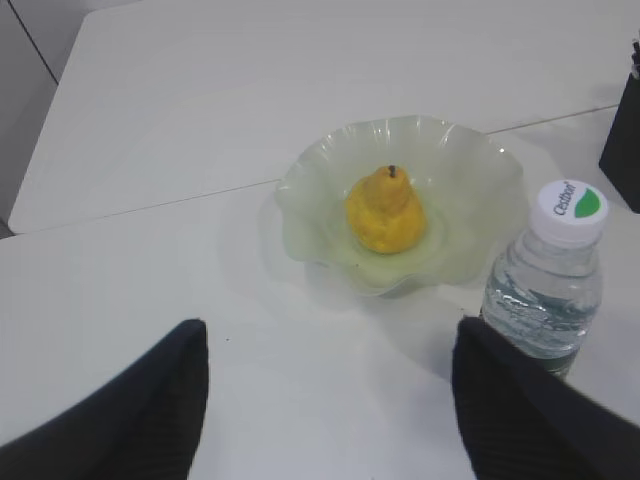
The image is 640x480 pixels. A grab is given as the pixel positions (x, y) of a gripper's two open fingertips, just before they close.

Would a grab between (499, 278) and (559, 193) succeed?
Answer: Yes

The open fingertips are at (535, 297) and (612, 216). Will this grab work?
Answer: Yes

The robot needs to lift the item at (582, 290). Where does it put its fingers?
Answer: [[502, 215], [621, 269]]

